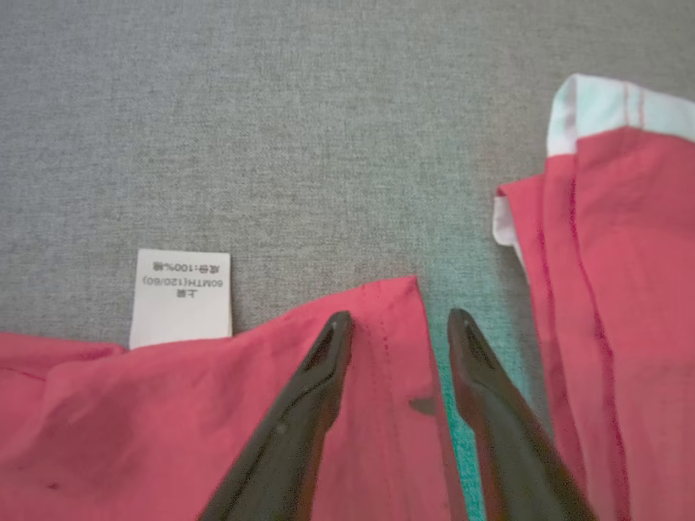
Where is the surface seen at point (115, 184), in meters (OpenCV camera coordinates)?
(-0.083, -0.027, 0.140)

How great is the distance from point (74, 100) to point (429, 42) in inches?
5.53

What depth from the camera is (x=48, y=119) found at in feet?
0.502

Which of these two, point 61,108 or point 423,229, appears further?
point 61,108

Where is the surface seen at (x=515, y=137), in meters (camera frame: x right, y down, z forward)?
(0.060, -0.044, 0.126)

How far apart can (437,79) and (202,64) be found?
0.091 meters

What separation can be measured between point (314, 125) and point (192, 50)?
0.062m

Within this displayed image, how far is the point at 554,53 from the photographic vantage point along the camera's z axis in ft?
0.440

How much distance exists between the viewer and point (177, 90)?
148 millimetres

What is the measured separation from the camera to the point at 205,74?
149 mm

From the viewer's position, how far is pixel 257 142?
13.7 cm

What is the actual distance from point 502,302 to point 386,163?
0.208 ft

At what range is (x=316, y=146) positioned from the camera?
134mm

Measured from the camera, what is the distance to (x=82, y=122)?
150mm

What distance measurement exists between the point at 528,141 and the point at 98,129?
160 mm

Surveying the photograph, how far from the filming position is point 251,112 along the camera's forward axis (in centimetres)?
14.1

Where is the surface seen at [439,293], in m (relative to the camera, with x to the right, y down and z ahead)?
(0.031, 0.011, 0.117)

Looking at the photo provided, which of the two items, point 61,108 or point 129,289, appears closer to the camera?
point 129,289

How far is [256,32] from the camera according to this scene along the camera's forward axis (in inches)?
6.03
